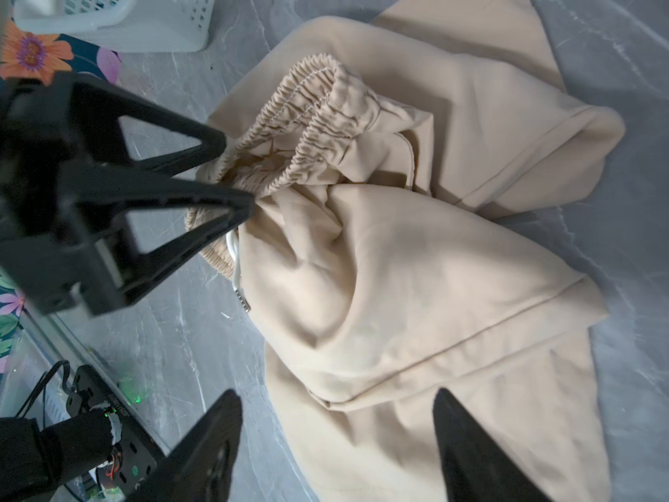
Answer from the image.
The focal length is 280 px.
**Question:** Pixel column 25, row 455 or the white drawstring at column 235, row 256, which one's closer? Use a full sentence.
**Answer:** Comparing how far the white drawstring at column 235, row 256 and pixel column 25, row 455 are from the camera, the nearer is the white drawstring at column 235, row 256.

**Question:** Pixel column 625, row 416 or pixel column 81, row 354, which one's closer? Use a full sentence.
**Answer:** Comparing how far pixel column 81, row 354 and pixel column 625, row 416 are from the camera, the nearer is pixel column 625, row 416.

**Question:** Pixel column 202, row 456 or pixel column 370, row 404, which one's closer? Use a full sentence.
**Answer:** Comparing how far pixel column 370, row 404 and pixel column 202, row 456 are from the camera, the nearer is pixel column 202, row 456.

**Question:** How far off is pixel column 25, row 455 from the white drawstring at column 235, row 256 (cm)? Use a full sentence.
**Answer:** Taking depth into account, the white drawstring at column 235, row 256 and pixel column 25, row 455 are 31.7 centimetres apart.

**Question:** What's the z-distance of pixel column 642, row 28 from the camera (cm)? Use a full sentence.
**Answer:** In this image, the depth of pixel column 642, row 28 is roughly 18.3 centimetres.

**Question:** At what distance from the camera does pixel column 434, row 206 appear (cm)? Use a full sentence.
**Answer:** Pixel column 434, row 206 lies at roughly 18.0 centimetres from the camera.

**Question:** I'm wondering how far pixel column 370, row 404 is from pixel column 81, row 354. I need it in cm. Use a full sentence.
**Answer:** The estimated distance from pixel column 370, row 404 to pixel column 81, row 354 is 47.1 centimetres.

